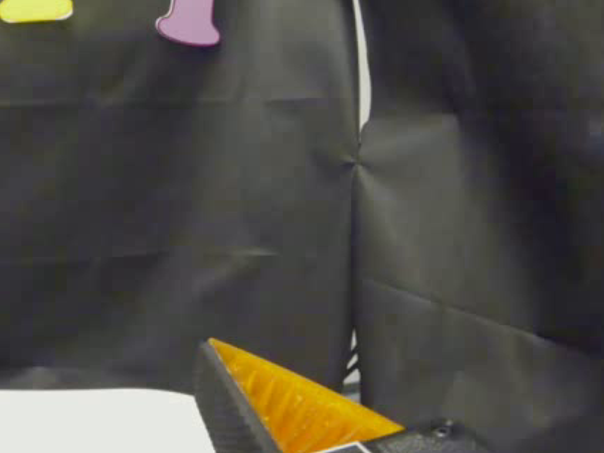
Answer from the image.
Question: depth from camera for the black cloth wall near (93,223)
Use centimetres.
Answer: approximately 97.4 cm

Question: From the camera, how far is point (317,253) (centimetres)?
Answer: approximately 110.3 cm

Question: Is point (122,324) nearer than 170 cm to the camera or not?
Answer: yes

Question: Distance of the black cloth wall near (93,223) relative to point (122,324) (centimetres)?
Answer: approximately 32.4 cm

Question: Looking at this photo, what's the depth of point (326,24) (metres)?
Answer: approximately 0.924 m

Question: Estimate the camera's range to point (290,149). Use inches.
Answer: approximately 41.3 in

